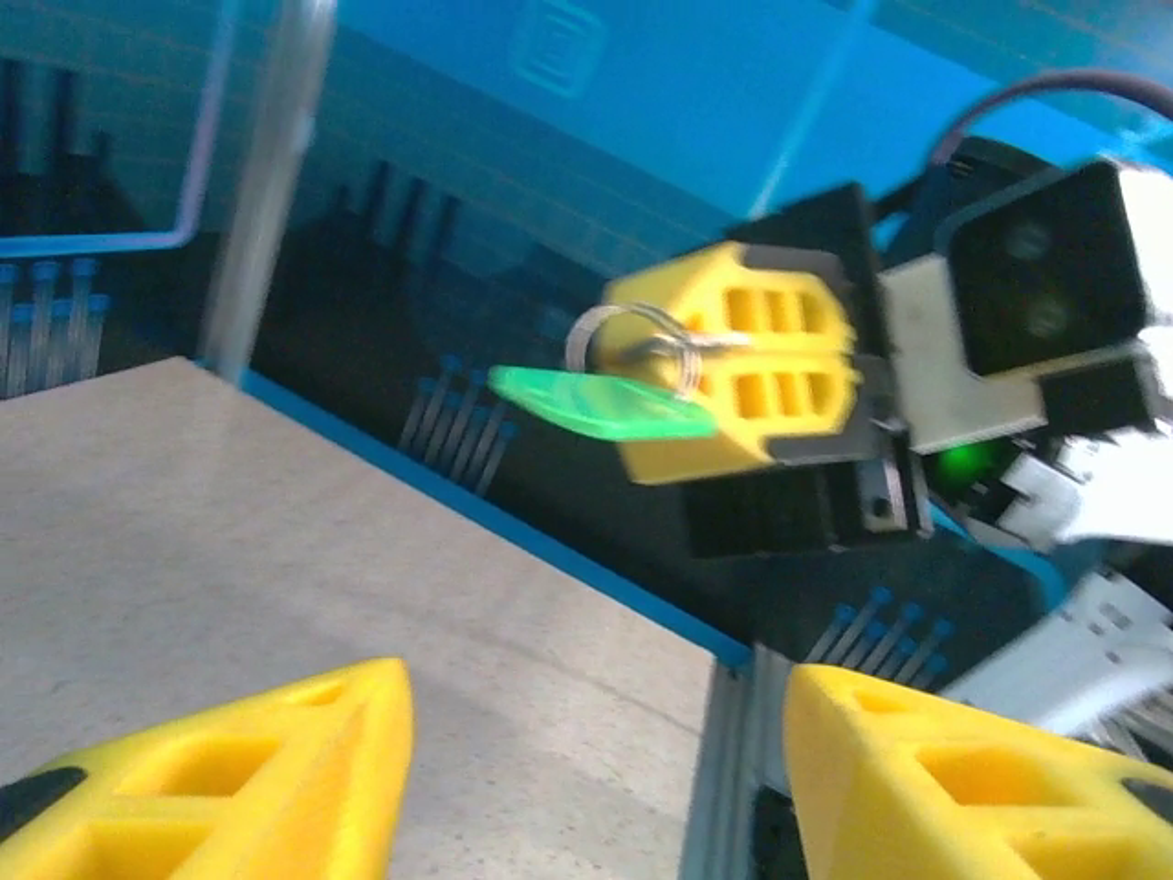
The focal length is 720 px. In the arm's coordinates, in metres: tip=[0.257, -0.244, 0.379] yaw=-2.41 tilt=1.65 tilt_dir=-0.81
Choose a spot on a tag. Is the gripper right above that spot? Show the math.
Tag: at (596, 404)
Where the gripper would land: below the picture
Error right in the picture ~ -0.010 m
Error up in the picture ~ 0.043 m
Picture right, in the arm's axes = (cos(yaw), sin(yaw)) = (cos(-2.41), sin(-2.41)) = (-0.744, -0.668)
Picture up, in the arm's axes = (-sin(yaw), cos(yaw)) = (0.668, -0.744)
Move = error right * picture right + error up * picture up = -0.010 * (-0.744, -0.668) + 0.043 * (0.668, -0.744) = (0.036, -0.025) m
Goal = tip + move = (0.257, -0.244) + (0.036, -0.025) = (0.293, -0.269) m
Length of the move = sqrt(0.036**2 + (-0.025)**2) = 0.044 m
Lined up (within 0.02 m)? 0.044 >= 0.02, so no
